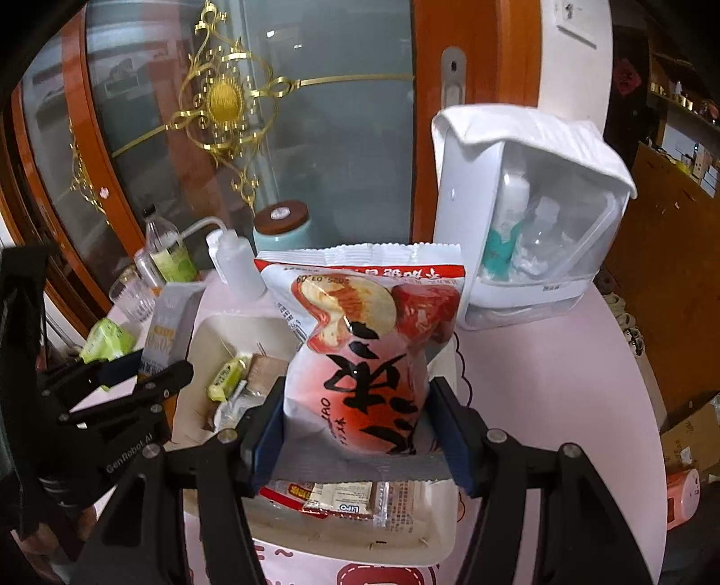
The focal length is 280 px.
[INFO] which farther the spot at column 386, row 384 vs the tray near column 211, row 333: the tray near column 211, row 333
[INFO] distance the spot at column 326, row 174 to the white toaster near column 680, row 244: white toaster not visible
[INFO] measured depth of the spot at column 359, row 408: 89 millimeters
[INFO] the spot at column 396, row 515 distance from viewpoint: 208 millimeters
